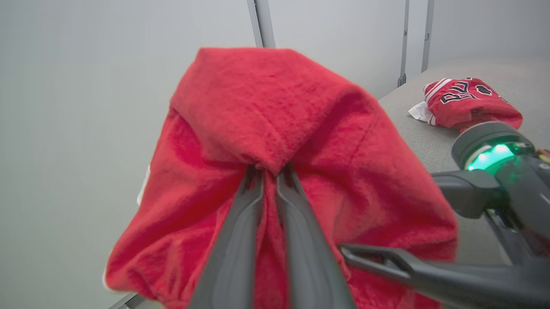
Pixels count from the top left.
distance from the point at [435, 36] to the red jersey at [469, 101] is roughly 130 centimeters
The Euclidean distance from the point at [257, 154] to the point at [397, 71] measures 164 centimeters.
The red jersey at [469, 101] is at a depth of 38 centimeters.
Looking through the camera, the point at [318, 194] is about 9 centimeters away.
From where the picture was taken, the point at [43, 111] is about 38 centimeters away.
